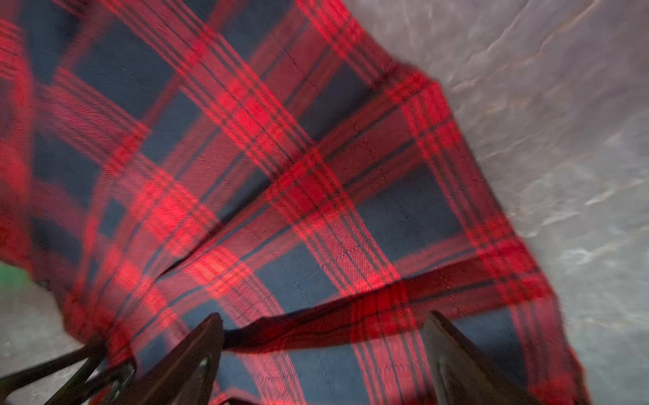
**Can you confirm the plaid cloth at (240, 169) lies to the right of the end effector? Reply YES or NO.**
NO

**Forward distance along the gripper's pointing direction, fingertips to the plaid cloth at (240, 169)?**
86mm more.

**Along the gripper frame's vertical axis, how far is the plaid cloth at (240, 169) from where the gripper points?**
Move the gripper 33mm up.

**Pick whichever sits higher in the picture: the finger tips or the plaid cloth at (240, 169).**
The plaid cloth at (240, 169) is higher in the picture.

